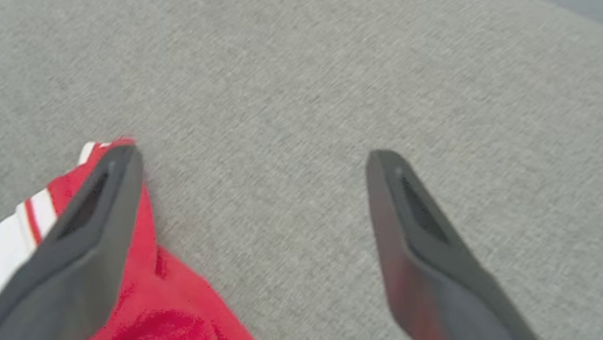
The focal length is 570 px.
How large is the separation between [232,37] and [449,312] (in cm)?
27.8

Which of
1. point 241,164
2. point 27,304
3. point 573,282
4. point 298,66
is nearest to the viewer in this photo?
point 27,304

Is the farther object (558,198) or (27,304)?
(558,198)

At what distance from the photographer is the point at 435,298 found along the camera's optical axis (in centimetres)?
8.2

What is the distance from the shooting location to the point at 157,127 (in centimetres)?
29.7

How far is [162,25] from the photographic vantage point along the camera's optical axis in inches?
13.43

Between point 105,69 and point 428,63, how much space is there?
0.184m

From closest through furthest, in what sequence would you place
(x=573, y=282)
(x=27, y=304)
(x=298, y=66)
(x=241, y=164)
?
(x=27, y=304)
(x=573, y=282)
(x=241, y=164)
(x=298, y=66)

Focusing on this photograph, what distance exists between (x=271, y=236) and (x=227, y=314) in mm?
42

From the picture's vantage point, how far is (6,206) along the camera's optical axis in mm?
276

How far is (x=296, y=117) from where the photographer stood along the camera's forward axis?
0.299 metres

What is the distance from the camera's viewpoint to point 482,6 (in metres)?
0.361

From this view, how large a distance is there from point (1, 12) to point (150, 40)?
0.115m

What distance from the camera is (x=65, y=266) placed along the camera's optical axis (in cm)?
7.7

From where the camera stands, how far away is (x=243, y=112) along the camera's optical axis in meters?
0.301

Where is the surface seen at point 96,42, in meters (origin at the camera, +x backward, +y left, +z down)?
(-0.335, 0.126, -0.078)

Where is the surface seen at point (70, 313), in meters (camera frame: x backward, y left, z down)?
(-0.075, 0.030, 0.019)

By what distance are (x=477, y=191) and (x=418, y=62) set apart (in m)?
0.085

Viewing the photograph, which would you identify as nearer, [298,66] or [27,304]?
[27,304]

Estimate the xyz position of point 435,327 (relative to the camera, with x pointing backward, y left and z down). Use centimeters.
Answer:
(-8.1, -1.7, 2.1)

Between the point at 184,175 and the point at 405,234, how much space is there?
0.204 metres

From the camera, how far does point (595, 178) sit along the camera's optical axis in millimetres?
282
